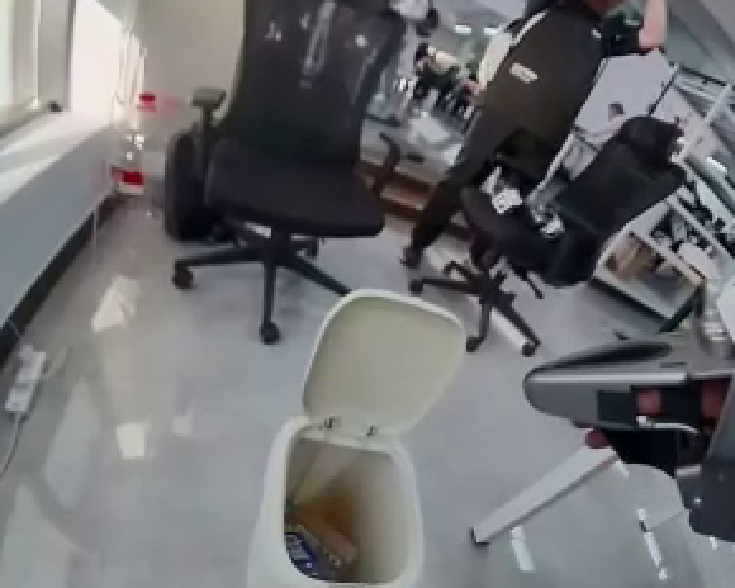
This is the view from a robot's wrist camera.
Where in the image do you see the bin, and how far from the camera (in centimeters)? [348, 513], 61.9 cm
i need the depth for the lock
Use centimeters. The camera can't see the lock from here.
